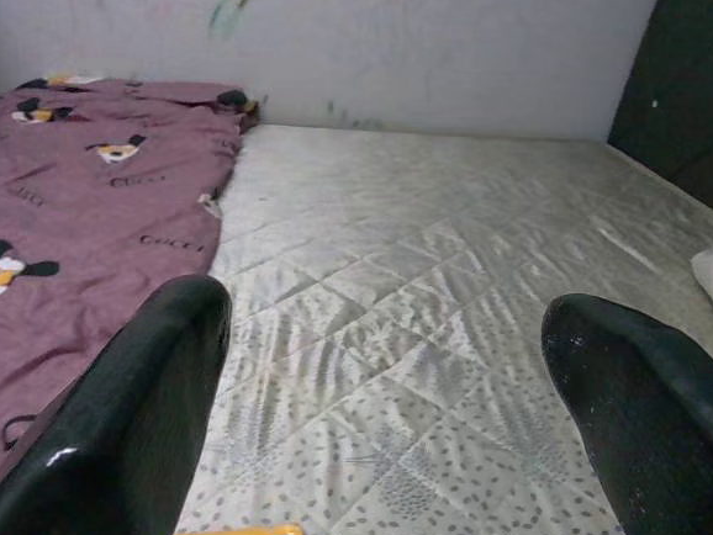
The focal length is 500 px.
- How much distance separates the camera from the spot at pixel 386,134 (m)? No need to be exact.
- 1.38m
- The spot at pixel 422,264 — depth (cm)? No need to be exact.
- 82cm
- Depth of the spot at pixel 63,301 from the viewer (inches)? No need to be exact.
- 25in
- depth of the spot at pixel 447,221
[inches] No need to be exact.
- 38in
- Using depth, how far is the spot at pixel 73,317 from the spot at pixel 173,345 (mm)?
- 615mm
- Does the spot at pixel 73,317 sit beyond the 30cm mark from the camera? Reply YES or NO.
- YES
